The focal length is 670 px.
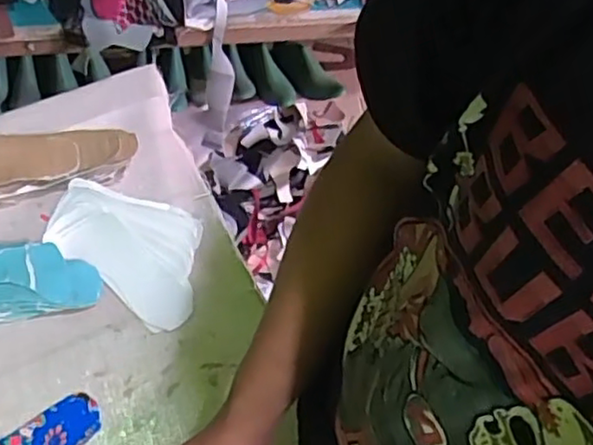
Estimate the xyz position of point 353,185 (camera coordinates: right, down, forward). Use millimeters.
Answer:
(41, -27, 484)

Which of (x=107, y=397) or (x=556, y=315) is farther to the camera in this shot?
(x=107, y=397)

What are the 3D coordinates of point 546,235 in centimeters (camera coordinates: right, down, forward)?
(9.3, 0.5, 25.4)

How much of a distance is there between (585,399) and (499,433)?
60 mm

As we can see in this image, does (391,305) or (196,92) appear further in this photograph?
(196,92)

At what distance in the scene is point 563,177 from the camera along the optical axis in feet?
0.80

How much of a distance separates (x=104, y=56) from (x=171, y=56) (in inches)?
10.23

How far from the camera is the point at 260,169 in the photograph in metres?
1.61

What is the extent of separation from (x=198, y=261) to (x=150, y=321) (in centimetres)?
8.7

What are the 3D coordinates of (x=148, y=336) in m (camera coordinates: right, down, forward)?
(-0.162, 0.125, 0.724)

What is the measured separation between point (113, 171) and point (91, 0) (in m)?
0.39

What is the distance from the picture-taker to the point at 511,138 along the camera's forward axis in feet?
0.88

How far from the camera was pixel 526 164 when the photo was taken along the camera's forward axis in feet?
0.85

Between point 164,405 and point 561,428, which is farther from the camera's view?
point 164,405

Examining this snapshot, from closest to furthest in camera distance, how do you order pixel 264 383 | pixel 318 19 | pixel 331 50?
pixel 264 383 < pixel 318 19 < pixel 331 50

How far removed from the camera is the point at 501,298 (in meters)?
0.28

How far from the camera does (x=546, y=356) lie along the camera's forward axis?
275 millimetres

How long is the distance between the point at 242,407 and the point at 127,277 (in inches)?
10.99

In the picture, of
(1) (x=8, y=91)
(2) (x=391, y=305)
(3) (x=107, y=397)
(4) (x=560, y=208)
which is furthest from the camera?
(1) (x=8, y=91)

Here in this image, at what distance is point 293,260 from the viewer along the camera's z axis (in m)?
0.51

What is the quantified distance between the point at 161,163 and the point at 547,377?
2.050 feet

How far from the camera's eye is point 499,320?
289 millimetres

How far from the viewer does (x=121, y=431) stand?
67.4 centimetres
